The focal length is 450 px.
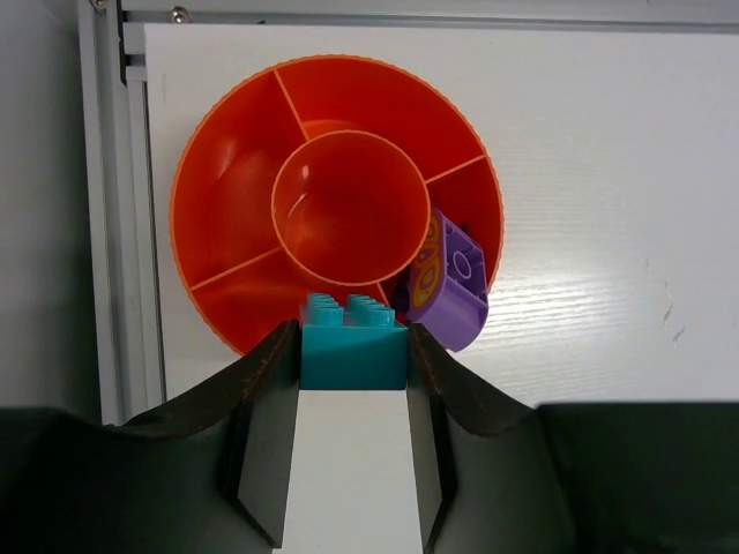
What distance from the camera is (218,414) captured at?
75mm

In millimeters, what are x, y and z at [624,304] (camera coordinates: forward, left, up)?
(325, -181, -19)

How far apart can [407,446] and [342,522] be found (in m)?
0.06

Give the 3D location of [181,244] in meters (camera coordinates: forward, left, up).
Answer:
(0.191, 0.081, 0.014)

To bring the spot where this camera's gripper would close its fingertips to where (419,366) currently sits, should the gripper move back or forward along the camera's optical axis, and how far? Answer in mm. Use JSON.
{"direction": "back", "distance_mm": 43}

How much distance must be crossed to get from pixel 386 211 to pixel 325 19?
0.17 meters

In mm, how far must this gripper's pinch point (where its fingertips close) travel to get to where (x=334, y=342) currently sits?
15

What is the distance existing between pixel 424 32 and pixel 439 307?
22.3cm

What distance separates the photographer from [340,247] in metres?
0.27

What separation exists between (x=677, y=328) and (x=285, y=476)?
1.069 feet

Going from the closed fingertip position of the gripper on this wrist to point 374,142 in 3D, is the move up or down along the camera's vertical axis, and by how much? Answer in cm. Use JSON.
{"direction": "up", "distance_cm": 7.3}

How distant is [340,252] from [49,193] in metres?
0.19

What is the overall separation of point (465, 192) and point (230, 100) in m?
0.12

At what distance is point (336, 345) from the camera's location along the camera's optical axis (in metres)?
0.14

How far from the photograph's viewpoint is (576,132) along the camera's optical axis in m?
0.33

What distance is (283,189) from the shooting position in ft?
0.61

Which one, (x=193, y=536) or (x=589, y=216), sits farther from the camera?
(x=589, y=216)

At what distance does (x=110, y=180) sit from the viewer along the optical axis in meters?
0.31

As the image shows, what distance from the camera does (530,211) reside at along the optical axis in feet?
1.04

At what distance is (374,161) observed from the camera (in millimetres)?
198

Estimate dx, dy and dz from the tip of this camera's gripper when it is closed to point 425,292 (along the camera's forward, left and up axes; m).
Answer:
(0.034, -0.028, 0.012)

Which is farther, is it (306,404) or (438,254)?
(306,404)

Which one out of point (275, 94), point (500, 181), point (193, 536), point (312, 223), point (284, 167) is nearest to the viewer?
point (193, 536)

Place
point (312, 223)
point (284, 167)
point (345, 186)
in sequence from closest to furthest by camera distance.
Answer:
point (284, 167) → point (345, 186) → point (312, 223)

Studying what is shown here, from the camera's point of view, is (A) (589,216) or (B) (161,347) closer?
(B) (161,347)

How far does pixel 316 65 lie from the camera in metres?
0.20

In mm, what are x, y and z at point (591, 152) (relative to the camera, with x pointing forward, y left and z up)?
(327, -159, 91)
